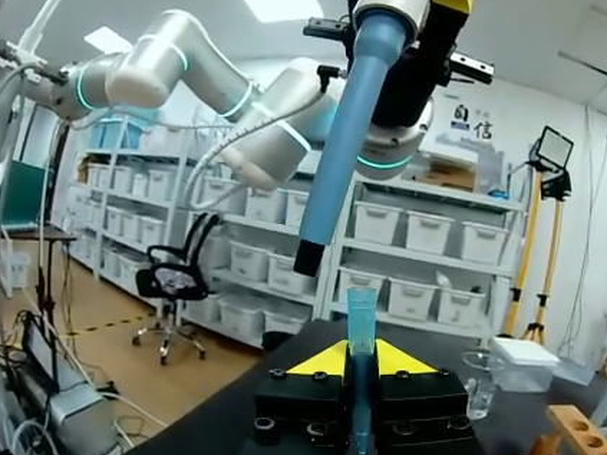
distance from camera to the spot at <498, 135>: 2.032 m.
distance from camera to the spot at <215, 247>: 2.163 m.
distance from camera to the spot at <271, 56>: 2.832 m.
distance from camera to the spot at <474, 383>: 0.299 m.
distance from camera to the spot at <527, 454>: 0.199 m.
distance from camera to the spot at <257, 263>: 2.020 m.
